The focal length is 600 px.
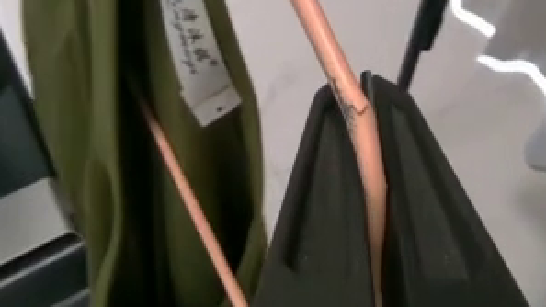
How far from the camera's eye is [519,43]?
1555mm

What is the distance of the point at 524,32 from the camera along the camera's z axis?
60.17 inches

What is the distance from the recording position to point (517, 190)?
4.478 feet

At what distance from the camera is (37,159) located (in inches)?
17.58

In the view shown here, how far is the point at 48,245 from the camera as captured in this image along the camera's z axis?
15.84 inches

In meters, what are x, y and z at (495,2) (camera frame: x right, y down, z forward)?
(0.625, -0.423, 1.595)

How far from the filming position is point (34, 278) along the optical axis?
40.2 centimetres

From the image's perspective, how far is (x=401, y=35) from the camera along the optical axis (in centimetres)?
164.9

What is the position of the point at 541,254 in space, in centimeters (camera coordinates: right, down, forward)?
(58.5, 21.9, 126.8)

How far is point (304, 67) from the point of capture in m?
1.552

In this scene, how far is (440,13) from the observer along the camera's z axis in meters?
0.891
